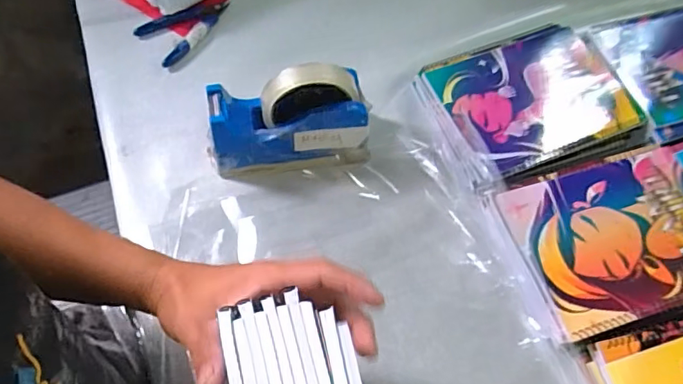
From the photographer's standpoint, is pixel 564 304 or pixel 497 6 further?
pixel 497 6

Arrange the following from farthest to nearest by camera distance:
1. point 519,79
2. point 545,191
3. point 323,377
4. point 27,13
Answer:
1. point 27,13
2. point 519,79
3. point 545,191
4. point 323,377

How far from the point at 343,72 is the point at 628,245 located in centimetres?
31.1

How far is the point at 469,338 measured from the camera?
18.19 inches

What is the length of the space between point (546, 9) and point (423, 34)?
170 millimetres

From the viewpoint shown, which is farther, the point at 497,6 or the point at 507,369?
the point at 497,6

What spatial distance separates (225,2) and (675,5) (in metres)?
0.579

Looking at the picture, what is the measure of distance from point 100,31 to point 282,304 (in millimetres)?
498

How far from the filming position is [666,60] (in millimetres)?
578

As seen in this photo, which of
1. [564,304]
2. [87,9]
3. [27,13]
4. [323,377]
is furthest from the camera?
[27,13]

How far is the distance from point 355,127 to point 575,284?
24.7cm

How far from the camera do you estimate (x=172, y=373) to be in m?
0.419

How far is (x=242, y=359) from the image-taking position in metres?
0.256

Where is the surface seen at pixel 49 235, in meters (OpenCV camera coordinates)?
(-0.188, 0.028, 0.324)

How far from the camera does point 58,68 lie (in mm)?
1084

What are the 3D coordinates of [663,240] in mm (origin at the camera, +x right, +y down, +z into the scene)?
(302, 46, 472)

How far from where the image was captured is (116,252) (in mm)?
333

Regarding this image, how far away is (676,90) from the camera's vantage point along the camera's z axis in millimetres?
560

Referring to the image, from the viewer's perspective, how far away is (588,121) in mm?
539

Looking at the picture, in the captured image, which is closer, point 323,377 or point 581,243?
point 323,377

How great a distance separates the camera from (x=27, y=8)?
988mm

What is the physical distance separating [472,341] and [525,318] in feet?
0.185

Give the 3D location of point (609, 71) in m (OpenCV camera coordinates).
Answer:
(0.302, -0.136, 0.569)
